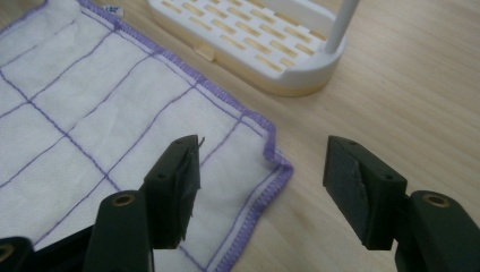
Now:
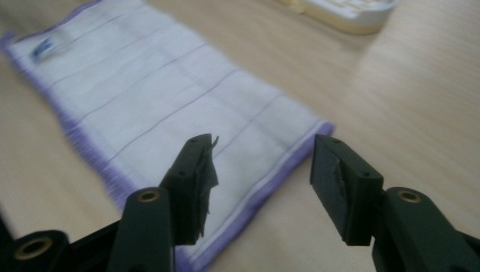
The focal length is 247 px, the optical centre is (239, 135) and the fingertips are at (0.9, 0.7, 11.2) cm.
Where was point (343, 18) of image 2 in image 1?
[265, 77]
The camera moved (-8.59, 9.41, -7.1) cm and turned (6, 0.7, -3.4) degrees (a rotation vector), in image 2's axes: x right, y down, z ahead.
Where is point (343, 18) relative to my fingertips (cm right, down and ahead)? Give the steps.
Match in image 1: (265, 77)
Lens distortion: small
Without the rotation = (265, 77) rotated by (-6, -0.7, 3.4) degrees = (264, 105)
Parallax in y = 105 - 18 = 87 px
Pixels from centre = 105 - 135 = -30 px
Depth = (focal length * move down - pixels from centre * move ahead) / parallax = (247 * 9.41 - (-30) * (-7.1)) / 87 = (2324.27 - 213) / 87 = 2111.27 / 87 = 24.3 cm
Right of the camera = (x - centre x) * depth / focal length = (343 - 239) * 24.3 / 247 = 10.2 cm
Down from the camera = (y - centre y) * depth / focal length = (18 - 135) * 24.3 / 247 = -11.5 cm
From the fingertips = (right, down, depth) - fingertips = (10.2, -11.5, 24.3) - (0.9, 0.7, 11.2) = (9.3, -12.2, 13.1) cm
If I closed now, would that point be between the fingertips? no
